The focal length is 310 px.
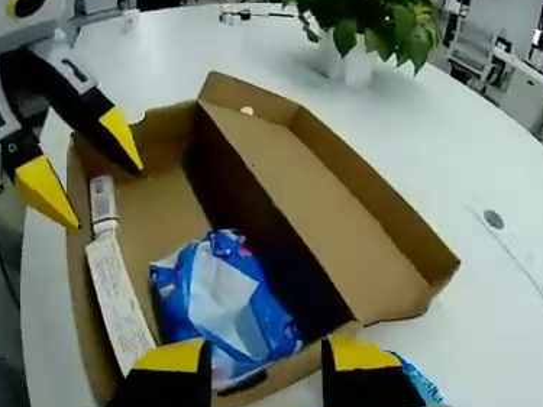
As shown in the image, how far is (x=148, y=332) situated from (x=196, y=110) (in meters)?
0.250

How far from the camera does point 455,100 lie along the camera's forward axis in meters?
0.692

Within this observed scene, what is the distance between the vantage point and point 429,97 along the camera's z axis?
0.662m

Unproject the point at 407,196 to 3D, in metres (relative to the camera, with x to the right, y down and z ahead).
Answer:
(0.183, -0.010, 0.382)

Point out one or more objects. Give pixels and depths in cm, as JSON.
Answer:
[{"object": "blue soft pack", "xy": [217, 300], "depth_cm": 19.1}, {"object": "potted plant", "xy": [368, 3], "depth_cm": 46.8}, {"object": "box", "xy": [314, 206], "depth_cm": 25.7}]

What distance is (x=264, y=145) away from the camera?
31.3 cm

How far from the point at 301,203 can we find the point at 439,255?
149 millimetres

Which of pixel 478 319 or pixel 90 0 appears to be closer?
pixel 478 319

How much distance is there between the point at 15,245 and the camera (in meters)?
0.266

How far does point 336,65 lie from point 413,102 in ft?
0.643

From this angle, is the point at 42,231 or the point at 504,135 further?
the point at 504,135

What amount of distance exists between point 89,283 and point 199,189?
0.598 feet

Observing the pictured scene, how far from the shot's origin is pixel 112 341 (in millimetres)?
158

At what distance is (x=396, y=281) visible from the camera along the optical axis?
23.0 cm

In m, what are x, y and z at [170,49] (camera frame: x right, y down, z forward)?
(-0.280, -0.430, 0.742)

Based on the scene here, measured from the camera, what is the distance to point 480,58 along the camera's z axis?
88.61 inches

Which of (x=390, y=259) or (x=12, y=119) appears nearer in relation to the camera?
(x=12, y=119)

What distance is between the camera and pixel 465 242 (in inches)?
13.07
